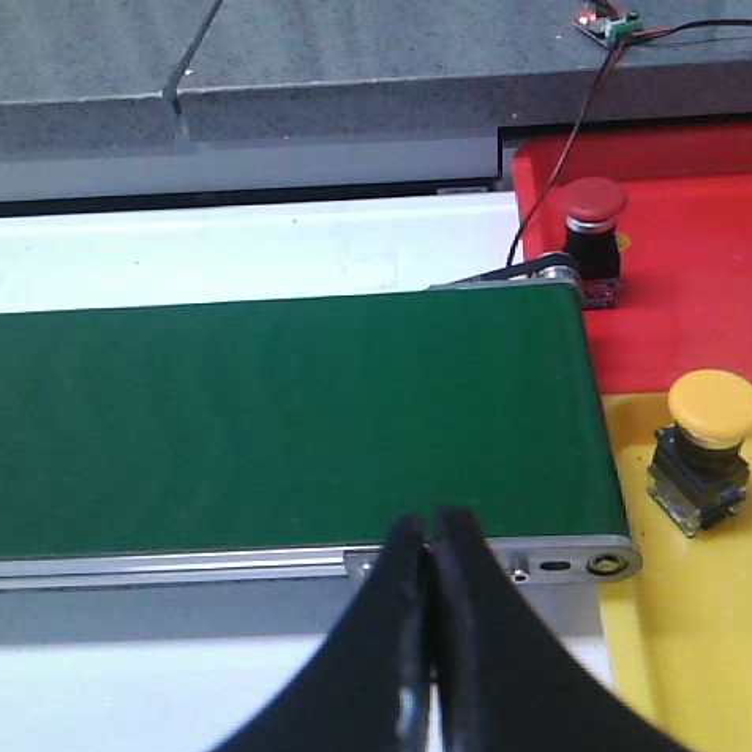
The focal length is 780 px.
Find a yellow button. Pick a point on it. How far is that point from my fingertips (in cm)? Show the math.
Where the fingertips would meet: pixel (444, 574), depth ≈ 11.7 cm
Yellow button: pixel (716, 403), depth ≈ 32.5 cm
Forward = object depth − fingertip depth = 32.5 − 11.7 = 20.8 cm
Right of the fingertips ≈ 11.8 cm
Down from the fingertips ≈ -1.4 cm
Distance = √(forward² + right² + down²) = √(20.8² + 11.8² + (-1.4)²) = 24.0 cm
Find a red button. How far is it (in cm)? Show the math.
Location: (593, 198)
Edge pixels: (561, 199), (626, 199)
Apparent size = 626 − 561 = 65 px
Actual size ≈ 3.5 cm
Distance from the camera = focal length × actual size ÷ apparent size = 780 × 3.5 ÷ 65 = 42.0 cm
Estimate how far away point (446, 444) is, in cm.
33.3
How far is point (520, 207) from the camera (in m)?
0.516
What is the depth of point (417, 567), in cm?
9.4
